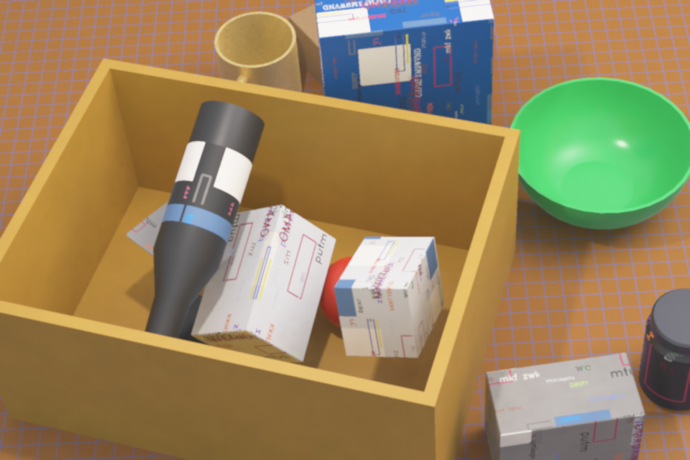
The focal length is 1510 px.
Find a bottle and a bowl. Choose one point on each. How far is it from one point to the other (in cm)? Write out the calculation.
Bottle: pixel (201, 210), depth ≈ 129.5 cm
Bowl: pixel (602, 152), depth ≈ 152.9 cm
Offset across the image ≈ 38.9 cm
Depth offset = 152.9 - 129.5 = 23.4 cm
Distance = sqrt(offset across the image^2 + depth offset^2) = sqrt(38.9^2 + 23.4^2) = 45.4 cm
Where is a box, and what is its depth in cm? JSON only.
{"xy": [389, 297], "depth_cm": 124.5}
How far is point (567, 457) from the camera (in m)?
1.268
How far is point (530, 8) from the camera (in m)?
1.683
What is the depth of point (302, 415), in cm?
121.6
